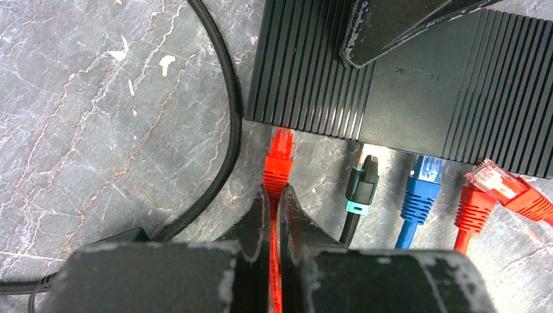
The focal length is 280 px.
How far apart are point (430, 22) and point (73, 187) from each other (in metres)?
0.186

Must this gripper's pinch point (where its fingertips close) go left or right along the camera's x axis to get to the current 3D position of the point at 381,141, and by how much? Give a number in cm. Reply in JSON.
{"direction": "right", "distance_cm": 4.7}

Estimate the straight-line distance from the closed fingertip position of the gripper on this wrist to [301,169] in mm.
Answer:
18

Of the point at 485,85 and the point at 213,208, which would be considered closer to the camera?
the point at 485,85

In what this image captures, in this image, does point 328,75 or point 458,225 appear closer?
point 328,75

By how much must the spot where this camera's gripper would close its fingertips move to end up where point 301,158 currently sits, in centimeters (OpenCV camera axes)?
(1.3, -1.8, 0.2)

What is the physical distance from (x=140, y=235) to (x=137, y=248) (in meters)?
0.128

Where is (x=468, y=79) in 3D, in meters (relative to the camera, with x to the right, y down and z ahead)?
(0.083, -0.035, 0.125)

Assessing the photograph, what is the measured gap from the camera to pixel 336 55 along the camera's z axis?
122 mm

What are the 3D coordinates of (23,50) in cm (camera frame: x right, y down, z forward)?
(-13.2, -5.5, 14.4)

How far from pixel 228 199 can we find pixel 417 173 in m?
0.098

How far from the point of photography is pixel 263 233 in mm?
86

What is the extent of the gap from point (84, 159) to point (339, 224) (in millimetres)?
143

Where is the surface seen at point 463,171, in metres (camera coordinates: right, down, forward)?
(0.099, 0.007, 0.152)

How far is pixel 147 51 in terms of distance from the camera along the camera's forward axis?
144 millimetres

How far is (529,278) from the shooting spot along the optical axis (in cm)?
16.0

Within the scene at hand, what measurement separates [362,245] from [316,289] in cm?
13.7

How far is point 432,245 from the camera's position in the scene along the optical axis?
0.515 feet

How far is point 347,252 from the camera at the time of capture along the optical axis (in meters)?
0.033

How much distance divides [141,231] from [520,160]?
0.188m

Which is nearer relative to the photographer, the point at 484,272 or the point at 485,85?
the point at 485,85

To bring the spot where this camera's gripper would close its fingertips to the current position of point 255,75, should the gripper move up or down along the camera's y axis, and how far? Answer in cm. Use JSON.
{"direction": "up", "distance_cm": 5.3}

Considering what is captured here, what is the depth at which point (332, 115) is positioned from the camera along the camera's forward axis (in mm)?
124

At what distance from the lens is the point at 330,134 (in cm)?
12.5

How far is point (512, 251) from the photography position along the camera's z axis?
158 millimetres
